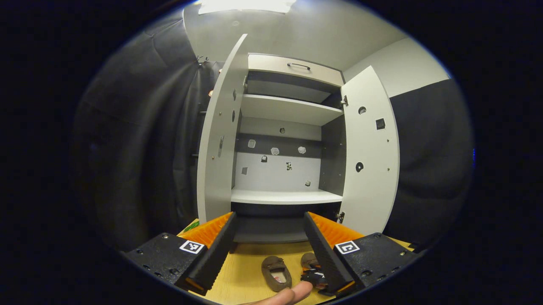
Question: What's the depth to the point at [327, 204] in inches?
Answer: Around 23.1 in.

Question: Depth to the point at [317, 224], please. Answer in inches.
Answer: Around 4.3 in.

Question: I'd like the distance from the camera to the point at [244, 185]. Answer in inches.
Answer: Around 27.6 in.

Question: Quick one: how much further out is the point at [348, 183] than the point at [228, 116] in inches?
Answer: Around 6.2 in.

